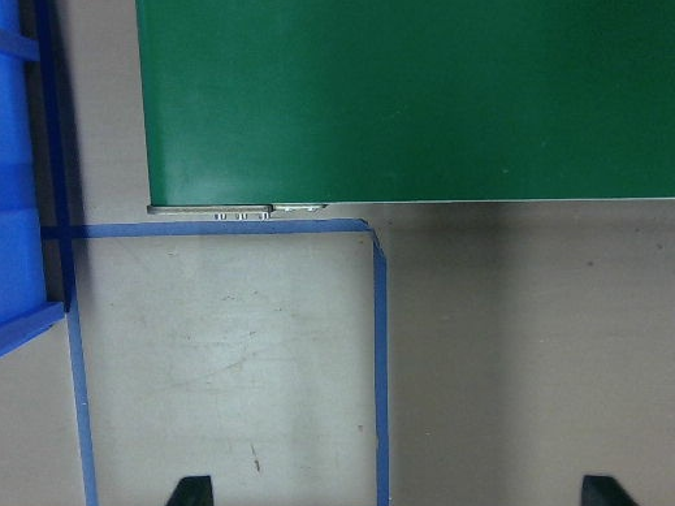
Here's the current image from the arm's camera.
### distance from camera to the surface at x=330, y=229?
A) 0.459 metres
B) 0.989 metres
A

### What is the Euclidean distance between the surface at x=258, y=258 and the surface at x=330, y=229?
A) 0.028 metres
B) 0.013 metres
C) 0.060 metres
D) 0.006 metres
C

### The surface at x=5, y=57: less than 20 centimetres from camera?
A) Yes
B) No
B

